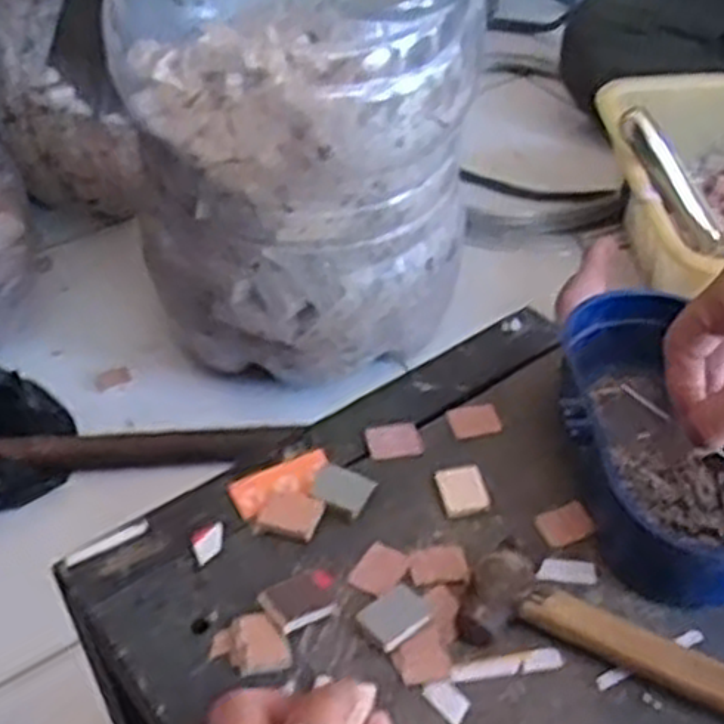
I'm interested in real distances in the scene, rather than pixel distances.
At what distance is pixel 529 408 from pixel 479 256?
1.577 feet

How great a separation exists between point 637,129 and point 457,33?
0.220 meters

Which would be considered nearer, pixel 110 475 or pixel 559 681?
pixel 559 681

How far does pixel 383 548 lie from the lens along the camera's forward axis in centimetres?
43.7

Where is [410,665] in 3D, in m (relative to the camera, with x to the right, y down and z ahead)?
(0.019, 0.119, 0.395)

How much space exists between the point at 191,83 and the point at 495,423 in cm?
37.1

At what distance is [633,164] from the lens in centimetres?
80.9

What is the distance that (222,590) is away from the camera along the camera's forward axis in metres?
0.426

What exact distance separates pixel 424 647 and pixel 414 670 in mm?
10

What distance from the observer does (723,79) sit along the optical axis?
0.905 meters

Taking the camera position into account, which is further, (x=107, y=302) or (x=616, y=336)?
(x=107, y=302)

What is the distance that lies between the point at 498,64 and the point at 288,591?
908mm

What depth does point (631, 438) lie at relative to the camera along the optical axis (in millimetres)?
475

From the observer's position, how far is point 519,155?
3.567ft

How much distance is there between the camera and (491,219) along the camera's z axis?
99.0 cm

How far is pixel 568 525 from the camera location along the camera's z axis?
1.457 ft

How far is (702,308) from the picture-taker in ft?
1.266

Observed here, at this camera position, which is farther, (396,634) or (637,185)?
(637,185)

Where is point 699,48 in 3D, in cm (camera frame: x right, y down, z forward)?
(33.1, -30.7, 100.6)

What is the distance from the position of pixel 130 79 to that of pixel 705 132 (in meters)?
0.512

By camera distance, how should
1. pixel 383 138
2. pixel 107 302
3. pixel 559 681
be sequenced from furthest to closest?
pixel 107 302 → pixel 383 138 → pixel 559 681

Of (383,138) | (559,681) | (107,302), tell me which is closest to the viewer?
(559,681)

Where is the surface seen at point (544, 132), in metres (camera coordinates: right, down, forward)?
(0.194, -0.242, 1.095)
